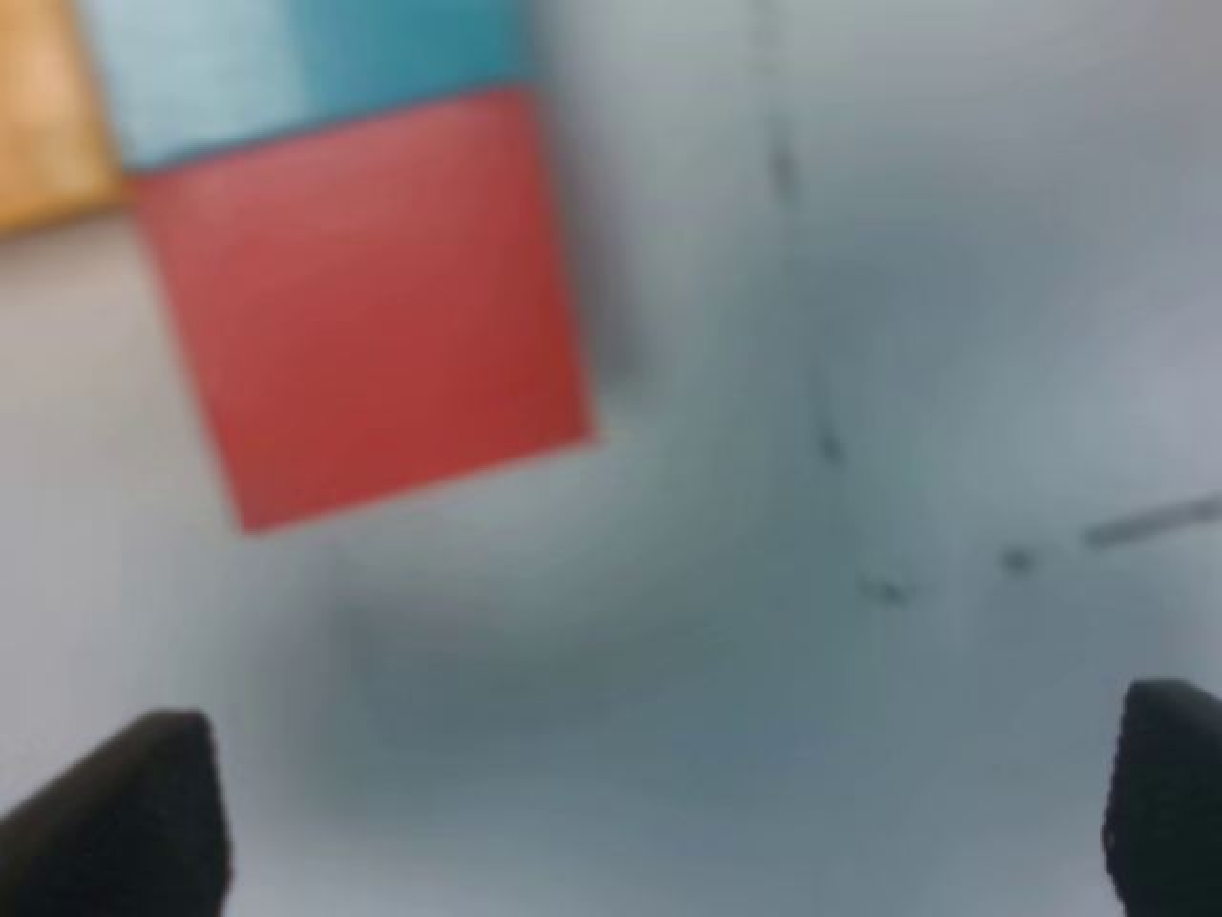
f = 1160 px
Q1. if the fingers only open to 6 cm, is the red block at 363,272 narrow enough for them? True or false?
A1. true

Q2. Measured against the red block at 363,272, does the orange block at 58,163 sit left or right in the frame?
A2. left

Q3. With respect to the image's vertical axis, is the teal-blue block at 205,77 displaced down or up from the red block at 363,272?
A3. up

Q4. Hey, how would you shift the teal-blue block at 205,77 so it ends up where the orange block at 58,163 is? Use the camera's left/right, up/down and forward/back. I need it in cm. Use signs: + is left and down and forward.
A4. +1.5, +0.9, +0.0

